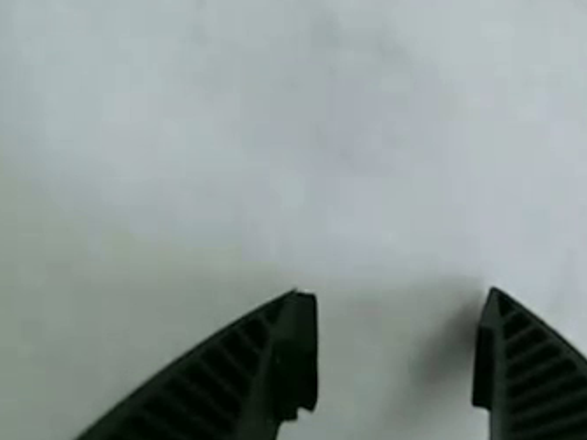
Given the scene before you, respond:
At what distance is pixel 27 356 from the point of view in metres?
0.149

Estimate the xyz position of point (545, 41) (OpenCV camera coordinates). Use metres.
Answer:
(0.046, -0.033, 0.143)

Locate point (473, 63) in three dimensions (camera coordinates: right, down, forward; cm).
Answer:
(3.3, -2.8, 14.3)

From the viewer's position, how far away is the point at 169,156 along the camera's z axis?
14.4cm

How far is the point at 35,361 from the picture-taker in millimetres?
149

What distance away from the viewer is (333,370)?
14.9 cm

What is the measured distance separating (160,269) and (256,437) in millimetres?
47

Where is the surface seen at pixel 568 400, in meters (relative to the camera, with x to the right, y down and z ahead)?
(0.035, 0.023, 0.099)

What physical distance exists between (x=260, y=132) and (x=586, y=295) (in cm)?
6.8

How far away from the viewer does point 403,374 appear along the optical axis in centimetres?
14.9

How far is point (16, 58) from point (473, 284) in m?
0.092

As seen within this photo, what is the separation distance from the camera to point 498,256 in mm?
147

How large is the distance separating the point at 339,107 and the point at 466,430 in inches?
2.56

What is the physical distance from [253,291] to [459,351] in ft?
0.132

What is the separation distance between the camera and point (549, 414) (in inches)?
3.86

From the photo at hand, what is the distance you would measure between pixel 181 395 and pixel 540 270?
0.075 meters

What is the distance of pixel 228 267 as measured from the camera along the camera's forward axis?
0.147m

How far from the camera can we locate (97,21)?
14.2cm
